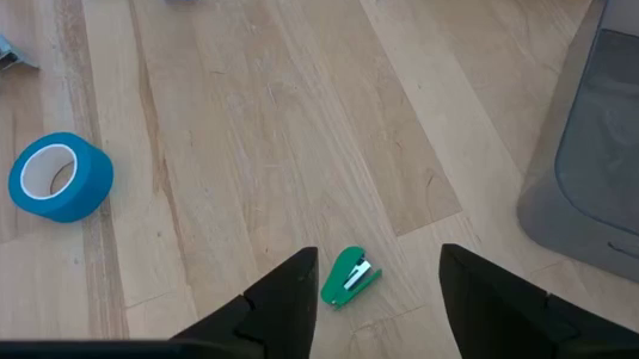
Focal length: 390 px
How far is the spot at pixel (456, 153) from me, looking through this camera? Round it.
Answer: 27 cm
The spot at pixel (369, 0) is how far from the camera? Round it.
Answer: 33 cm
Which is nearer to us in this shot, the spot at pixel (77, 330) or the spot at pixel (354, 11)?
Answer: The spot at pixel (77, 330)
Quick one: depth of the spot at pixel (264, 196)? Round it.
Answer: 28 cm
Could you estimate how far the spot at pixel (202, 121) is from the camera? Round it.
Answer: 31 cm
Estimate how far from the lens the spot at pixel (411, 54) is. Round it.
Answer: 30 cm
